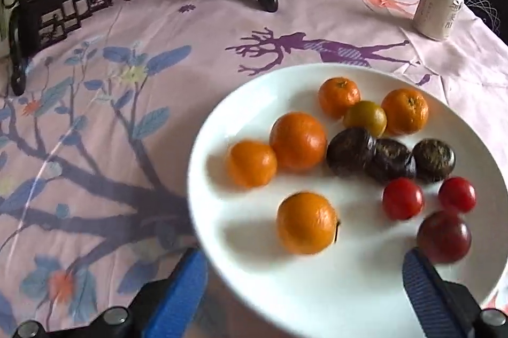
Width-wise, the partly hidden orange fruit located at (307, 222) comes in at 0.04 metres.
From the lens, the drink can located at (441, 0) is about 0.40 metres away.
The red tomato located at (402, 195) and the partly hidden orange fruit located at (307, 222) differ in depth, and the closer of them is the partly hidden orange fruit.
